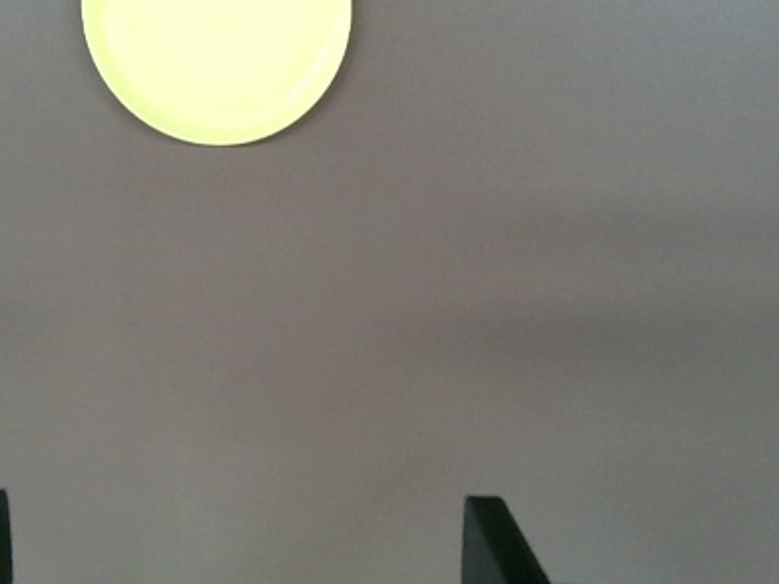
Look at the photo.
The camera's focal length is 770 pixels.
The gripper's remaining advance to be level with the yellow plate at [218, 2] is 0.40 m.
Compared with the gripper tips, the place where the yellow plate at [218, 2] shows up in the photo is higher.
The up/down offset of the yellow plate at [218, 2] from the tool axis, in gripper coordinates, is 0.18 m up.
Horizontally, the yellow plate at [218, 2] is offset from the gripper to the left.
